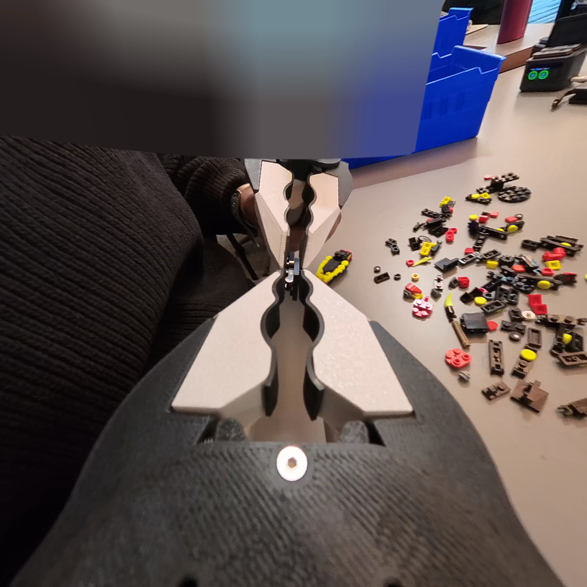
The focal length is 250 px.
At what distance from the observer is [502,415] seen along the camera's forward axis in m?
0.170

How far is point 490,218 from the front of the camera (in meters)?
0.297

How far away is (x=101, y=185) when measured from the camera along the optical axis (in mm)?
157

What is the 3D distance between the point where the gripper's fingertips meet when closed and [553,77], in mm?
683

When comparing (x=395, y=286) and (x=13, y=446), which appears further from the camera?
(x=395, y=286)

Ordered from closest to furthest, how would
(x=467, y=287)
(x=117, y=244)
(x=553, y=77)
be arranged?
(x=117, y=244), (x=467, y=287), (x=553, y=77)

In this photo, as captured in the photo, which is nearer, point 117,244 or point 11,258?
point 11,258

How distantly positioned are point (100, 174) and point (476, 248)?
344mm

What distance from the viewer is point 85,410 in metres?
0.133

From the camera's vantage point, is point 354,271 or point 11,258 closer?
point 11,258

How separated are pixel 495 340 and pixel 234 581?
0.243 metres

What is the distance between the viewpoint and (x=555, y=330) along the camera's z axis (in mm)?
196

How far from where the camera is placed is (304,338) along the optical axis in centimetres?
26.1

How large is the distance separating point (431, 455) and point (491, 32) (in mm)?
1322

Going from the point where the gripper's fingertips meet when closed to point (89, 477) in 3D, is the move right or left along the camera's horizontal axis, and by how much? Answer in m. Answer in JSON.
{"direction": "left", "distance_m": 0.042}

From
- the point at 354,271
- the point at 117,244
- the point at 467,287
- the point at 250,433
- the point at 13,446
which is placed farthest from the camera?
the point at 354,271

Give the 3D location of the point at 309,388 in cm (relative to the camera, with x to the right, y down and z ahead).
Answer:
(0.5, 2.9, 7.5)

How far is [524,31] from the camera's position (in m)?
0.663

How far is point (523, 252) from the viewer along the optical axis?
0.827 ft

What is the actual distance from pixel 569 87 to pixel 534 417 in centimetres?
65.0

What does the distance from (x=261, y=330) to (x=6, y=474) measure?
140mm

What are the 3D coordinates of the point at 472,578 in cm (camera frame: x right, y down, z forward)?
(2.7, 4.3, 3.7)

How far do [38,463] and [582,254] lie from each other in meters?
0.429

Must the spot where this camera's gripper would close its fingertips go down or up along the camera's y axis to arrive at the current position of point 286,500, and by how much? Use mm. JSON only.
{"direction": "down", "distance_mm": 52}

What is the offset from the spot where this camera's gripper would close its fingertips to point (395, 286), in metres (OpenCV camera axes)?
(0.112, 0.007, 0.118)

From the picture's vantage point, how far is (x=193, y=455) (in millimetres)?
51

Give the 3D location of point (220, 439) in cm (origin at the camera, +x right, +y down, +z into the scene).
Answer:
(-1.7, 3.4, 5.7)
